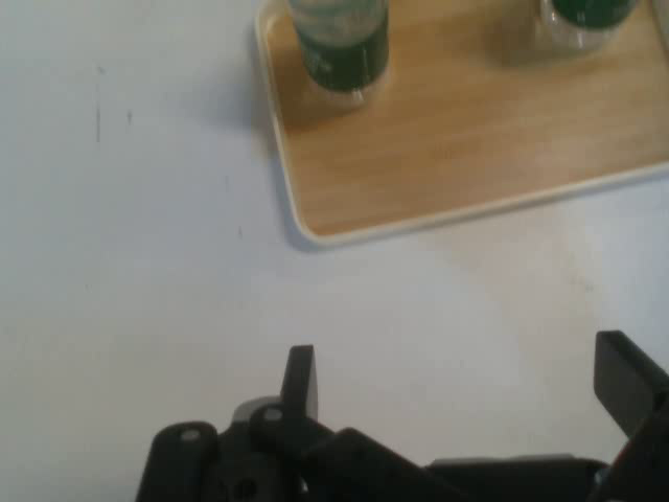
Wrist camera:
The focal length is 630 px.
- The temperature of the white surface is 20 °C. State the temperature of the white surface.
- 20 °C
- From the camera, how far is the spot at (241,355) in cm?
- Depth: 43.9 centimetres.
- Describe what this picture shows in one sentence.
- A black robotic gripper is over a white surface, near a wood-patterned tray with a pale rim that holds two clear containers with green bands, both partly out of frame.
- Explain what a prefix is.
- A prefix is a group of letters added to the start of a word to change its meaning, such as "un" in "unhappy".
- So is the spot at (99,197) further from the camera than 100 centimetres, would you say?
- No
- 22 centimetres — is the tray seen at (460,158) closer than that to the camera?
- No
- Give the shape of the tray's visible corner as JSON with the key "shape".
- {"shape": "rounded"}
